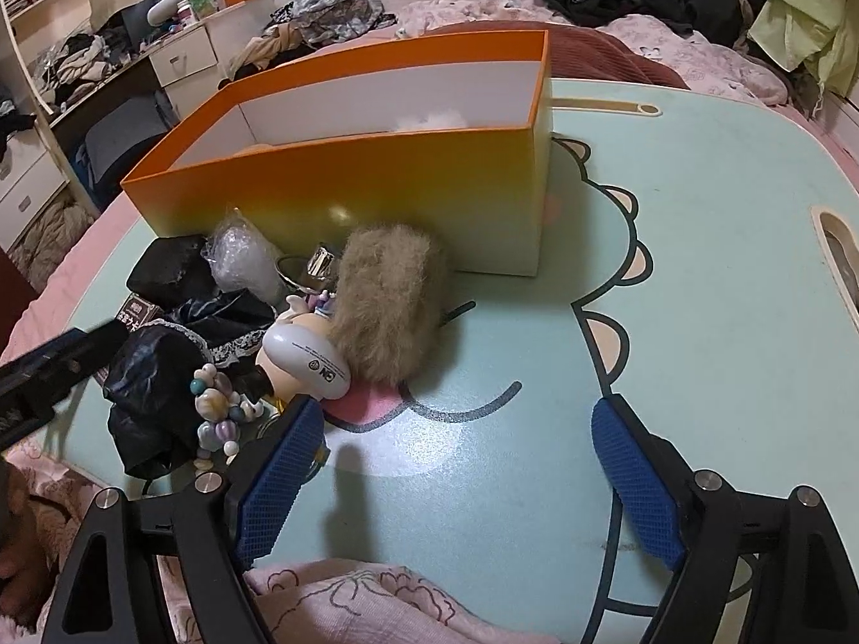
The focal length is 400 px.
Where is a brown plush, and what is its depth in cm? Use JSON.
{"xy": [391, 287], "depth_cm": 12.2}
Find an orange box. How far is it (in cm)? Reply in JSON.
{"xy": [245, 154], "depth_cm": 13.3}
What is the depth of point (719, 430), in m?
0.11
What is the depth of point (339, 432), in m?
0.13
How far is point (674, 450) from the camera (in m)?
0.08
